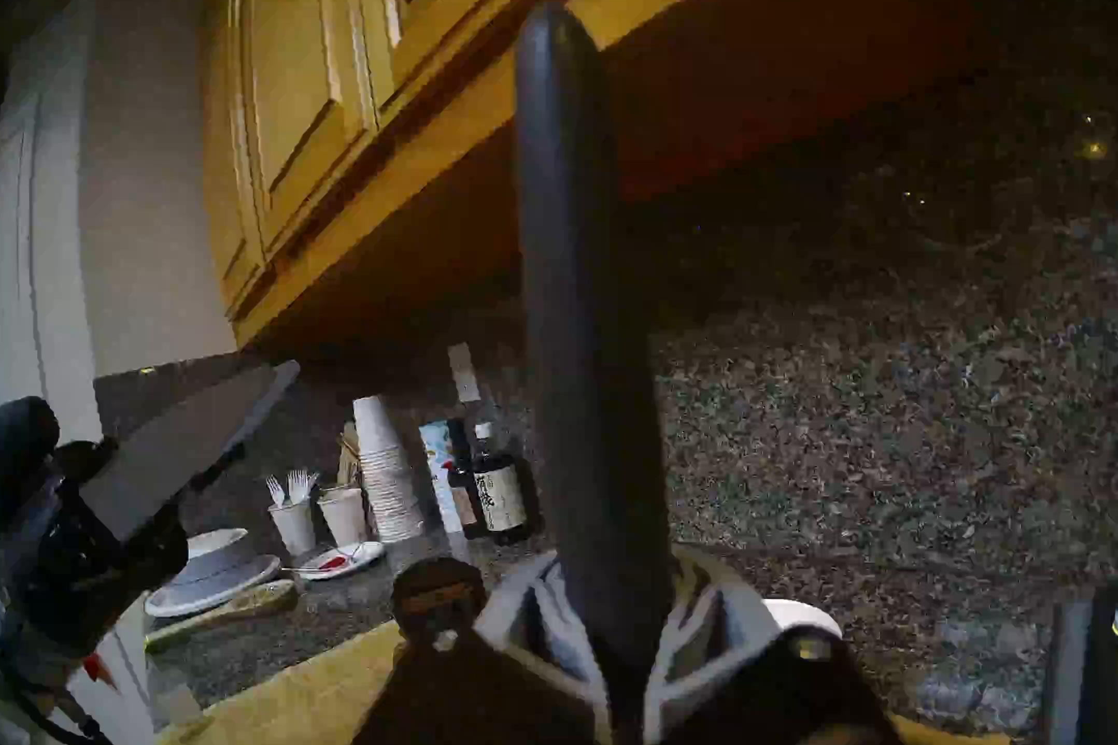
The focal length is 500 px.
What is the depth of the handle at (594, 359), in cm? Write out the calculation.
Actual span ~ 1.9 cm
Opposite edges: (530, 366), (646, 355)
Apparent span = sqrt((646 - 530)**2 + (366 - 355)**2) = 117 px
Depth = focal length * actual span / apparent span = 500 * 1.9 / 117 = 8.1 cm
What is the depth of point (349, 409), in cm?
117.6
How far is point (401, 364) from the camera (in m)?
1.10
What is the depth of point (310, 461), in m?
1.11
